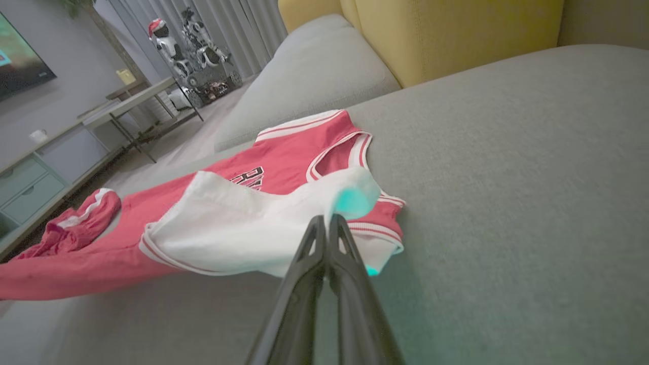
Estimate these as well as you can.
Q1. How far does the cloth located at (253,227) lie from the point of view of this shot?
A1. ~13.6 cm

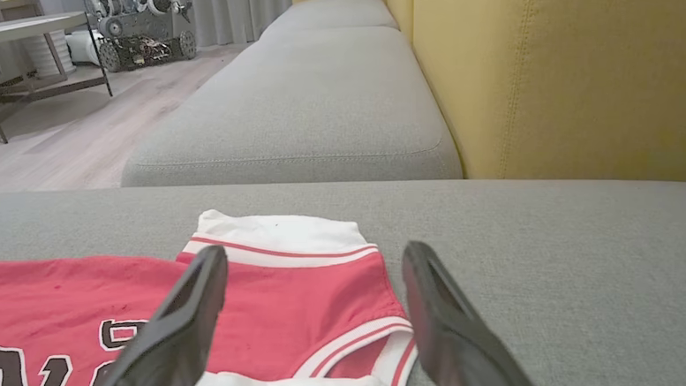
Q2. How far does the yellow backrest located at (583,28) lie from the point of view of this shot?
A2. ~51.4 cm

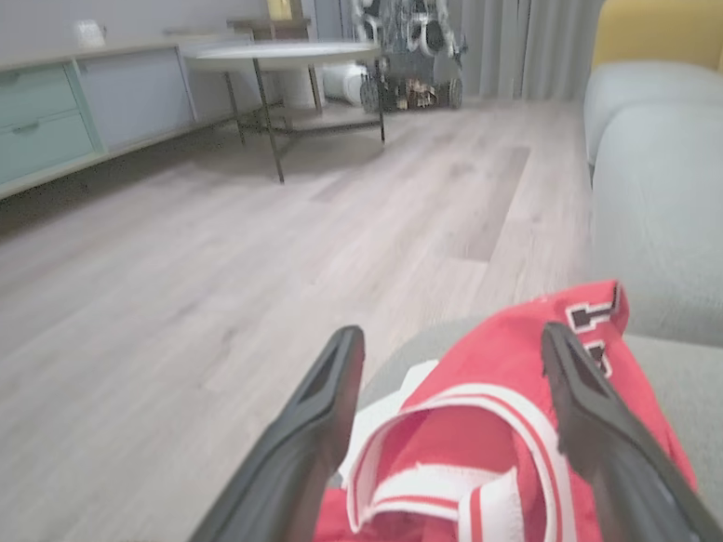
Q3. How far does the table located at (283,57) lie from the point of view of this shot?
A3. ~174.9 cm

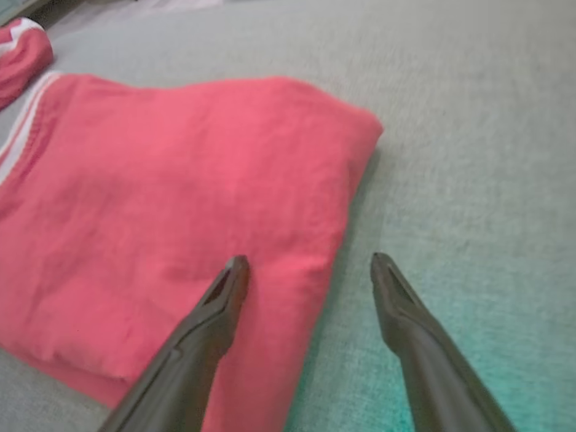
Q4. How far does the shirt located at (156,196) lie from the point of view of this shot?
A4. ~11.6 cm

